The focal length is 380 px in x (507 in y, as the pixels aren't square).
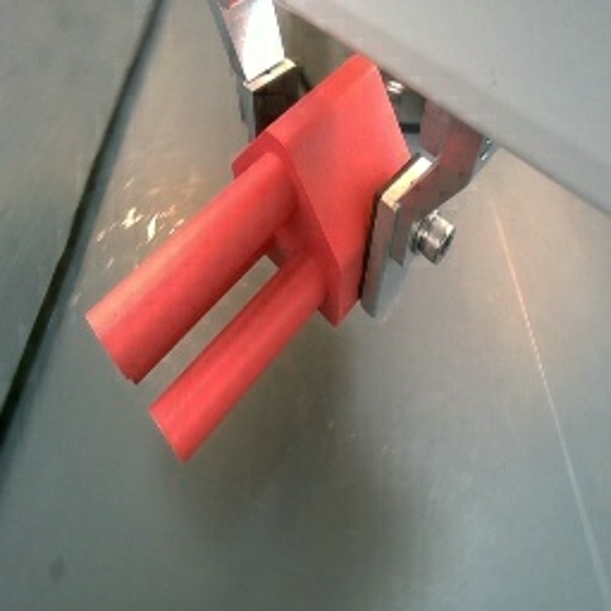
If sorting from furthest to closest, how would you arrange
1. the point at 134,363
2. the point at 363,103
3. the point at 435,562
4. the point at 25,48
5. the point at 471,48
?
the point at 25,48 → the point at 435,562 → the point at 363,103 → the point at 134,363 → the point at 471,48

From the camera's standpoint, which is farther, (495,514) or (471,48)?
(495,514)

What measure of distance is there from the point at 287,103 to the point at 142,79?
19.0cm

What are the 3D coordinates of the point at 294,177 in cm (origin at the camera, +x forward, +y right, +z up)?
(11.5, -0.1, 3.0)

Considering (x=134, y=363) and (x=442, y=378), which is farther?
(x=442, y=378)

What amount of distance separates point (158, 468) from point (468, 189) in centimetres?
21.7

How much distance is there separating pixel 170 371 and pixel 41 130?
0.132 meters

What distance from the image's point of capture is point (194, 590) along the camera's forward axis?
141 millimetres

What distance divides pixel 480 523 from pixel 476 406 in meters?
0.040

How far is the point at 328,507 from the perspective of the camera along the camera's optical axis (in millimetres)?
155

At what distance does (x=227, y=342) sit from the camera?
0.116 m

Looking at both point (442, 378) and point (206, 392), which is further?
point (442, 378)

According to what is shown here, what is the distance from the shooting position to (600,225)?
22.8 cm

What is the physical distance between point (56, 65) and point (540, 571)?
32.0 centimetres

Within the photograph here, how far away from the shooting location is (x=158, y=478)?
0.520 feet

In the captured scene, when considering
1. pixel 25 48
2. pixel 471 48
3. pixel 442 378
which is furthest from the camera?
pixel 25 48

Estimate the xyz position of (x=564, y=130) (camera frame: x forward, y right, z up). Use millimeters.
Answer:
(57, 41, 20)

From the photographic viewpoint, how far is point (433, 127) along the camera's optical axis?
108 millimetres

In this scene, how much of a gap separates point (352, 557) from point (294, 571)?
2.3 centimetres

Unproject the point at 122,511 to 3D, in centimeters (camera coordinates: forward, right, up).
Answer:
(15.2, -7.2, -6.3)

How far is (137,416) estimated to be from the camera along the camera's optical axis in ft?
0.557

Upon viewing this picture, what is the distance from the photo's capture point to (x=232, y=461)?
16.2 cm

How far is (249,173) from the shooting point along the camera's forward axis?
0.380 feet
